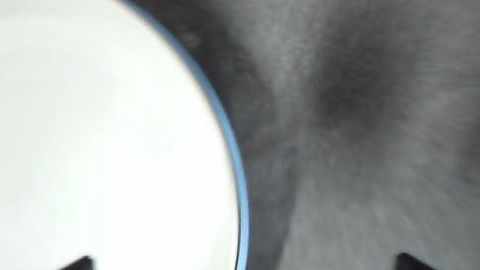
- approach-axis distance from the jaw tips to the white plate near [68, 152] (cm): 8.3
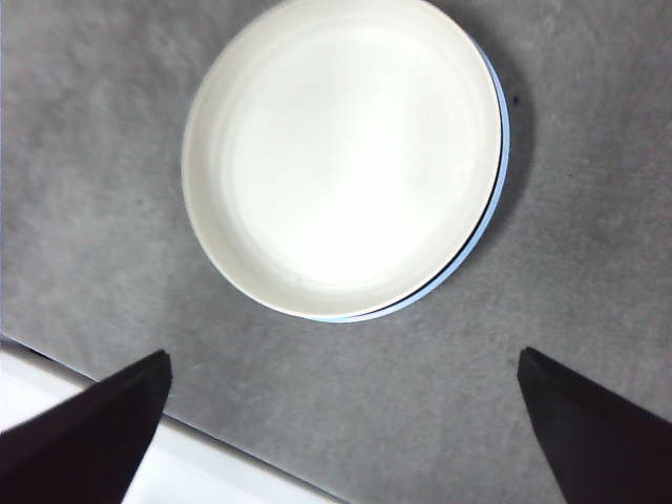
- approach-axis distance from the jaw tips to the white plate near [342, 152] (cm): 21.1
